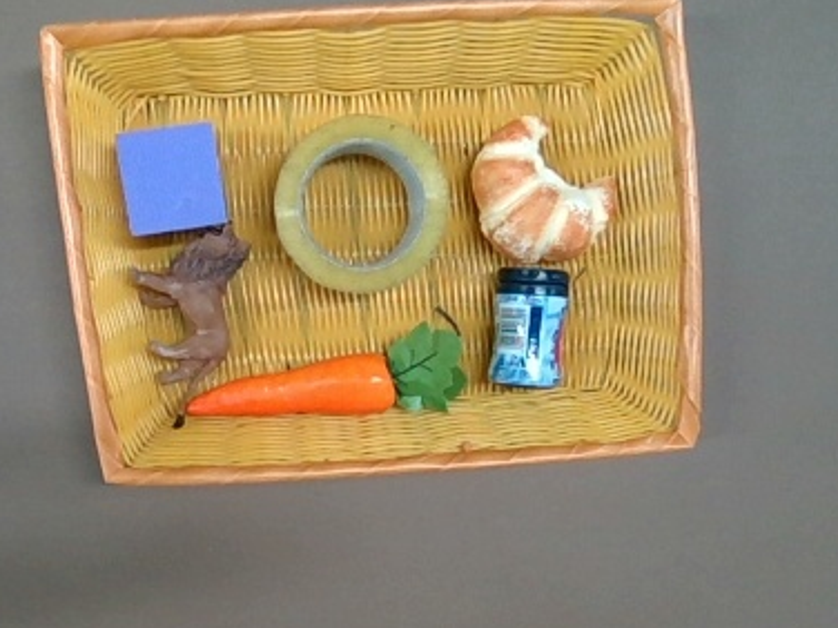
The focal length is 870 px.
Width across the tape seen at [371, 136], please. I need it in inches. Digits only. 4.4
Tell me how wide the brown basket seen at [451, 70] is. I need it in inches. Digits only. 15.6
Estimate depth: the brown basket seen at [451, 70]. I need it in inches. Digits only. 22.3
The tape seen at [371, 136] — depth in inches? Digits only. 21.4
